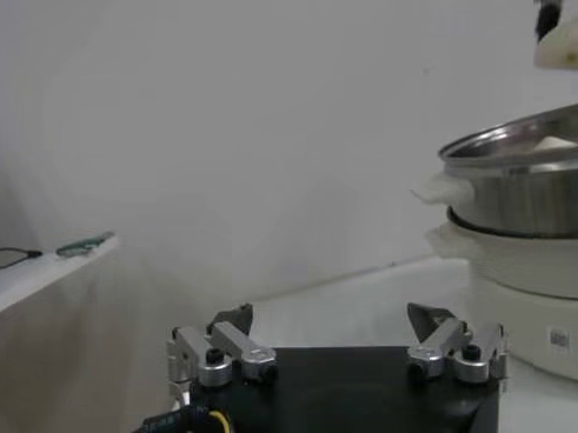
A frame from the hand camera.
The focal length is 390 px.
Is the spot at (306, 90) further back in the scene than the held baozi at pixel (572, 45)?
yes
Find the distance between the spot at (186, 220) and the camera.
75.4 cm
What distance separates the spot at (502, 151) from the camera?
48.7 cm
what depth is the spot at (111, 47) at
70.5 cm
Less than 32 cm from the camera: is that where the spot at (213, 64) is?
no
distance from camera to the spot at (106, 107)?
72.7 cm
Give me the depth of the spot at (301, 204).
72.5 cm
